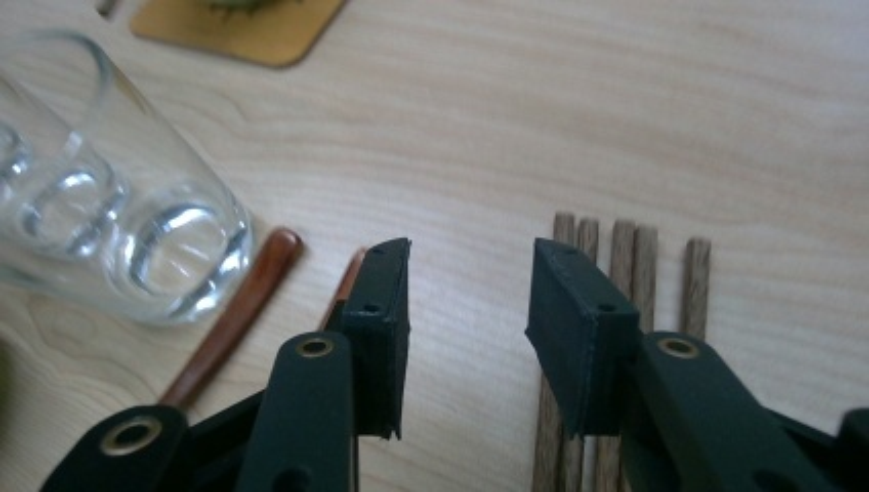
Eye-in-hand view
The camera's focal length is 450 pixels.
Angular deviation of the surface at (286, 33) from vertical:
89 degrees
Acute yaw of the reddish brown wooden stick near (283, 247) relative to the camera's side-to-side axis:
61 degrees
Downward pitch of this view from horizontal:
62 degrees
